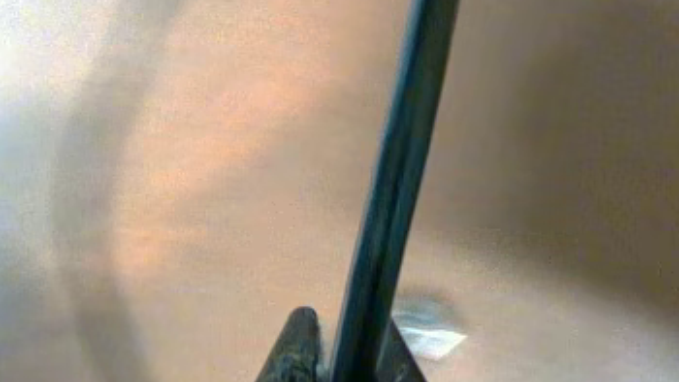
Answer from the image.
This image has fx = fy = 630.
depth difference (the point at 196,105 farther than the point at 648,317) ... 93 millimeters.
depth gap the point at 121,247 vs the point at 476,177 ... 86 millimeters.
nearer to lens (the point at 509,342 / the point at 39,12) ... The point at 509,342.
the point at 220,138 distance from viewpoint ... 229 millimeters.
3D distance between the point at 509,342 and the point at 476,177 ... 43 millimeters.
